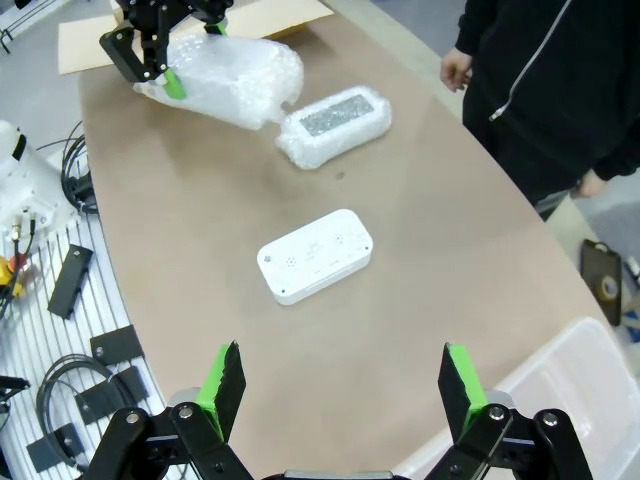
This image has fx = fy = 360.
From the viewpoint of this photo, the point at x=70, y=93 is 192.9 cm away.
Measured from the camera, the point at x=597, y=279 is 135.2 cm away.
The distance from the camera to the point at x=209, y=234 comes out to 49.4 cm.
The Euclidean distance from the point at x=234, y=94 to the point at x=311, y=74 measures 38.1 cm.
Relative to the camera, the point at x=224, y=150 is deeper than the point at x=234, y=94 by 26.4 cm.
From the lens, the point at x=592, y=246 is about 140.9 cm away.
